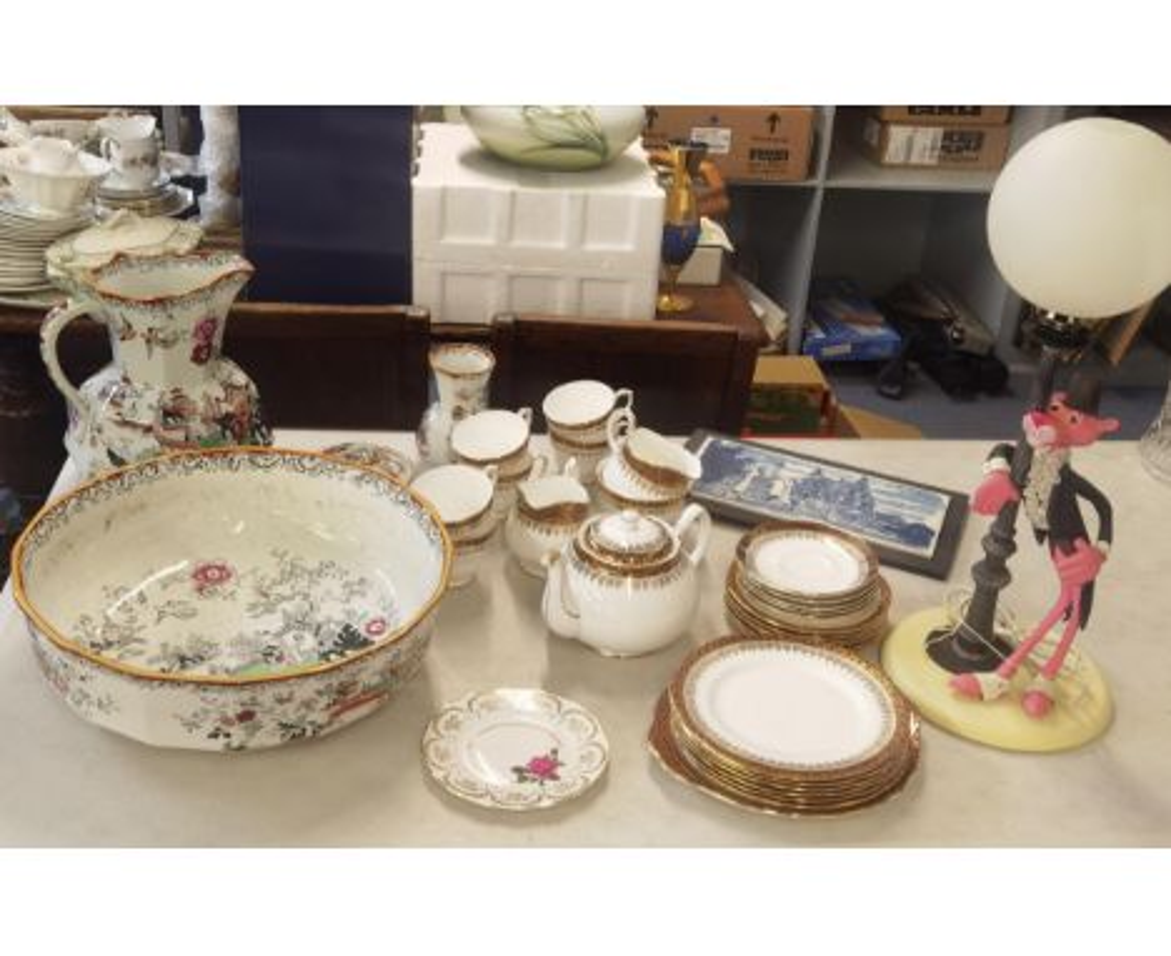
How much distance separates the camera from the victorian floral wash jug?
A: 124 cm
B: 202 cm

B

how long is the thing, the small decorative saucer near 516,749
A: 17 cm
B: 29 cm

A

10 cm of clearance, enough for the victorian floral wash jug?
A: Yes
B: No

B

